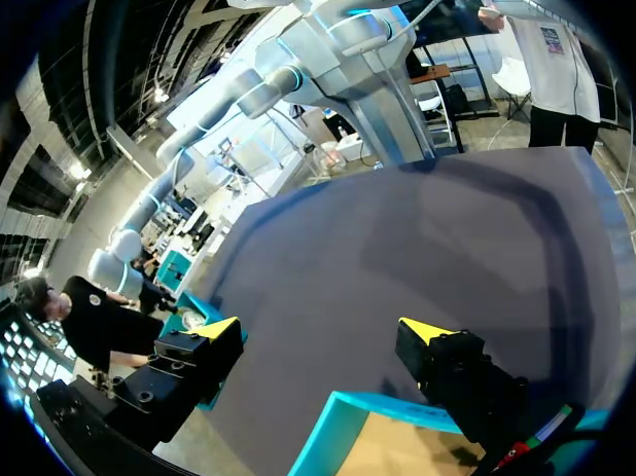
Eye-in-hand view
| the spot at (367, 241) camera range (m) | 0.540 |
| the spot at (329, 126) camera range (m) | 2.583 |
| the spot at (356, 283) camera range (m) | 0.478 |
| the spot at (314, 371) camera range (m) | 0.390 |
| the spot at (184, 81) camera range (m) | 3.593 |
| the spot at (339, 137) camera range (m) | 2.661 |
